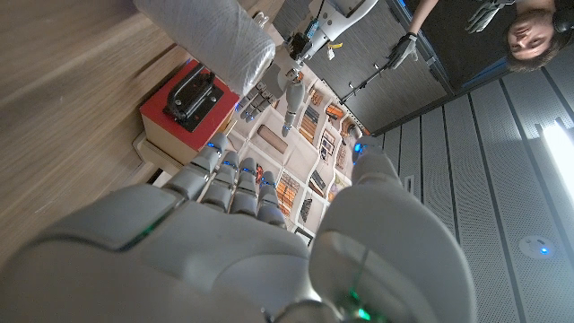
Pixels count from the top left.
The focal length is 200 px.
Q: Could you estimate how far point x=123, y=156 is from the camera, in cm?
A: 32.5 centimetres
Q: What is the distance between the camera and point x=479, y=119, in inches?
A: 61.6 inches
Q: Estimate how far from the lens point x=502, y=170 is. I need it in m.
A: 1.256 metres
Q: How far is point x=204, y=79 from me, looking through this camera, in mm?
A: 303 millimetres
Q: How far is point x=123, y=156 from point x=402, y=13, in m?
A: 2.068 metres
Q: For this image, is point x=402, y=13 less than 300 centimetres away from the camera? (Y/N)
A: Y
